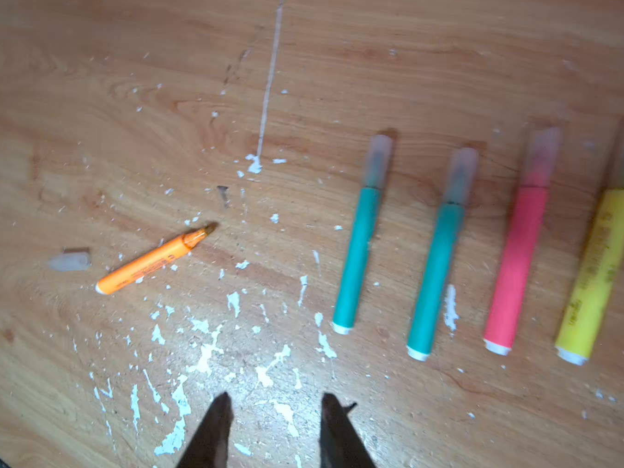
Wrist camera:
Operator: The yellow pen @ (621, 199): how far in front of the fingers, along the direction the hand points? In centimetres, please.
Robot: 10.4 centimetres forward.
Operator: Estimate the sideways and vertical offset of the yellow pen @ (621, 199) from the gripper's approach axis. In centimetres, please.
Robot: To center the yellow pen @ (621, 199) on the tool axis, the gripper moves 20.3 centimetres right and 2.4 centimetres up.
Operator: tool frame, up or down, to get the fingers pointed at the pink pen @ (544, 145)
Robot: To aim directly at the pink pen @ (544, 145), the end effector must shift, in its own frame, up.
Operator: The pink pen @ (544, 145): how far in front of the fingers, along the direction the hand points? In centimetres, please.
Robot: 13.1 centimetres forward.
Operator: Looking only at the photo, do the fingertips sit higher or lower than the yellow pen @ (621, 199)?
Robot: The fingertips are lower in the photo.
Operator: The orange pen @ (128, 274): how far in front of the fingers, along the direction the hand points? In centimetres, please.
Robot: 16.8 centimetres forward.
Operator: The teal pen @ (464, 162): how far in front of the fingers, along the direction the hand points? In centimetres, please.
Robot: 13.8 centimetres forward.
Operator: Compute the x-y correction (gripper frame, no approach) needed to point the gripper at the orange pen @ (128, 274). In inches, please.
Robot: To line the gripper up with the orange pen @ (128, 274) in its own frame, it should move 4.9 inches left and 2.5 inches down.
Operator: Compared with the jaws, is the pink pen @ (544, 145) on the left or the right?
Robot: I'm going with right.
